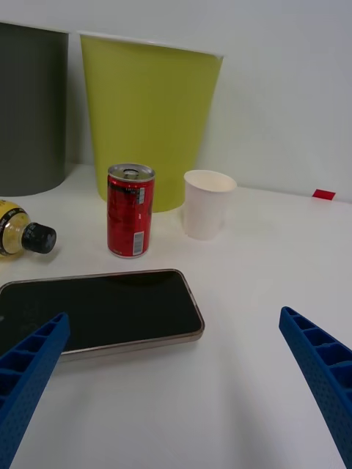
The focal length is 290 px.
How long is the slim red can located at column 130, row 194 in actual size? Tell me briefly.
Somewhere around 11.1 centimeters.
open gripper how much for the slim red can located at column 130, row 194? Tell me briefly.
5.0 centimeters
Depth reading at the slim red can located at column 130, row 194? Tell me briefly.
Looks like 30.3 centimeters.
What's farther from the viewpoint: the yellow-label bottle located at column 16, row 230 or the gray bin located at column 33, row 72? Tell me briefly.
The gray bin is more distant.
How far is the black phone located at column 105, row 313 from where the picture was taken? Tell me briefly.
I'd say 23.3 centimeters.
